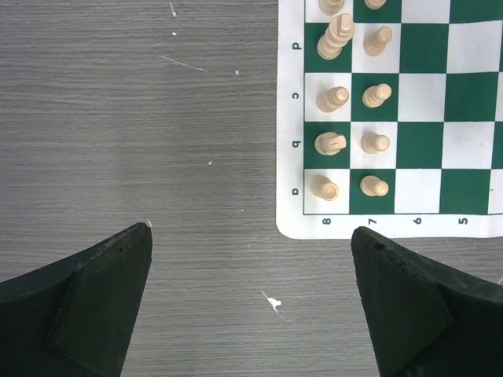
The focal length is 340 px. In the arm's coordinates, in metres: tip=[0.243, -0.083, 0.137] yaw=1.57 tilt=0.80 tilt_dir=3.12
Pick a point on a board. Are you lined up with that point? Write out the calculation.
Board: pixel (482, 64)
Spot straight below the gripper: (249, 201)
Error right in the picture ≈ 0.179 m
Error up in the picture ≈ 0.107 m
Picture right, in the arm's axes = (cos(yaw), sin(yaw)) = (cos(1.57), sin(1.57)) = (0.001, 1.000)
Picture up, in the arm's axes = (-sin(yaw), cos(yaw)) = (-1.000, 0.001)
Move = error right × picture right + error up × picture up = 0.179 × (0.001, 1.000) + 0.107 × (-1.000, 0.001) = (-0.107, 0.179) m
Goal = tip + move = (0.243, -0.083) + (-0.107, 0.179) = (0.136, 0.096) m
Distance to move = √((-0.107)² + 0.179²) = 0.209 m
Lined up (within 0.02 m)? 0.209 ≥ 0.02, so no
